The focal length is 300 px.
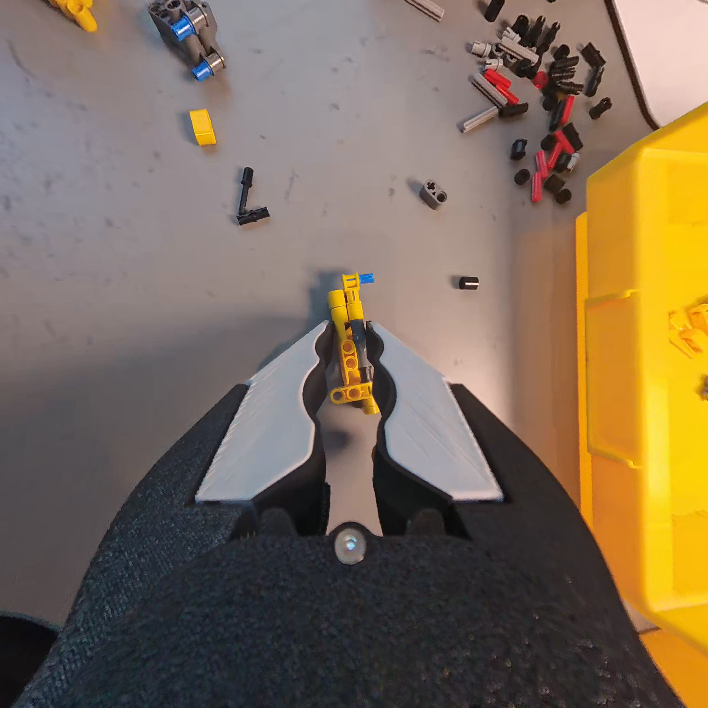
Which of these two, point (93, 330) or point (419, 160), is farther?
point (419, 160)

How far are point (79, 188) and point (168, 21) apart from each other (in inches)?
3.45

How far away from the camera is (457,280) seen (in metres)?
0.17

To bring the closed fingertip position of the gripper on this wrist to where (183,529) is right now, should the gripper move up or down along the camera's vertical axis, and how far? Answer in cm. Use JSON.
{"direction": "down", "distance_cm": 4.8}

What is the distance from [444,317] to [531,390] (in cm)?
6.9

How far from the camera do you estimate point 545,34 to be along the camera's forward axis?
0.18 metres

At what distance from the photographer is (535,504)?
62mm

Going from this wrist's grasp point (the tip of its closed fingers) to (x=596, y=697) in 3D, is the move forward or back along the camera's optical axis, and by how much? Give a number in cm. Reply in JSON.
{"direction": "back", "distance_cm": 11.5}

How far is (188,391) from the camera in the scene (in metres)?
0.15

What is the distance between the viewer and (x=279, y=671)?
39mm

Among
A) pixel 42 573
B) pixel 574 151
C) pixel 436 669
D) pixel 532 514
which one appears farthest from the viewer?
pixel 574 151

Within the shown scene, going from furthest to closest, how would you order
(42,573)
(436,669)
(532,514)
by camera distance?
(42,573)
(532,514)
(436,669)

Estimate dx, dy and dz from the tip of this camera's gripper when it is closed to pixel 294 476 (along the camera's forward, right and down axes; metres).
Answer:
(-0.085, -0.013, 0.042)

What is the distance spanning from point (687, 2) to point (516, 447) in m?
0.32

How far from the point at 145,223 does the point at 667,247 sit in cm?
30.0

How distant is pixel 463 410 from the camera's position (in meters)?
0.09

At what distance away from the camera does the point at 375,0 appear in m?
0.16

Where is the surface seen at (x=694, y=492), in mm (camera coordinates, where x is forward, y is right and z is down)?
(186, 214, 87)

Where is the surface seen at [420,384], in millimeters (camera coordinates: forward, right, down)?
(95, 21, 10)

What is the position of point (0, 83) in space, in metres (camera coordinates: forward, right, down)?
(0.139, -0.166, -0.127)

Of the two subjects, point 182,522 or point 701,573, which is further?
point 701,573

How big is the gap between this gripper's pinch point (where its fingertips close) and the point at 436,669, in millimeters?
127

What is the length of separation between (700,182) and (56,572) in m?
0.36

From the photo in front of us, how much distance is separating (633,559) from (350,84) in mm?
270

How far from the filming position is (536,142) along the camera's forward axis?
17.7 centimetres

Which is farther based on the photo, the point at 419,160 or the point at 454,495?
the point at 419,160

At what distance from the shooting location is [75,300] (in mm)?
144
